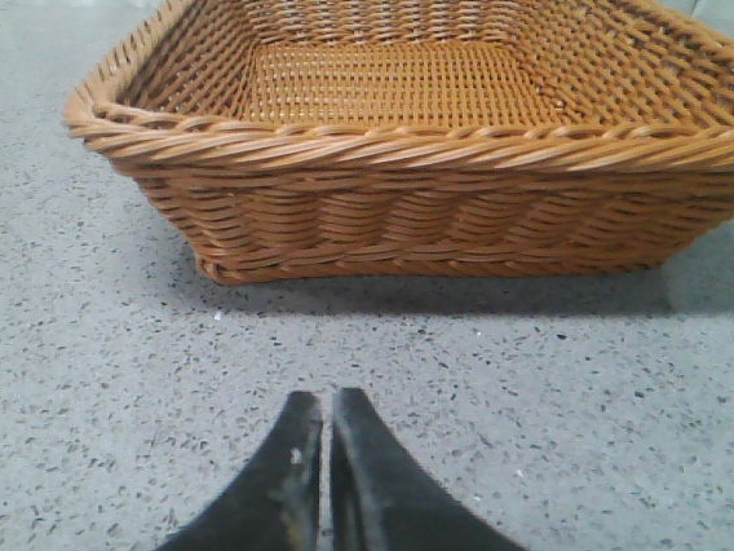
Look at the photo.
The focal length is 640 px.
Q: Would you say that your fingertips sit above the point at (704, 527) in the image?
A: Yes
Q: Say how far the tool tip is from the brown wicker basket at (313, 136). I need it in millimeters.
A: Around 93mm
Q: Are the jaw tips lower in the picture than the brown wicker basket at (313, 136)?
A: Yes
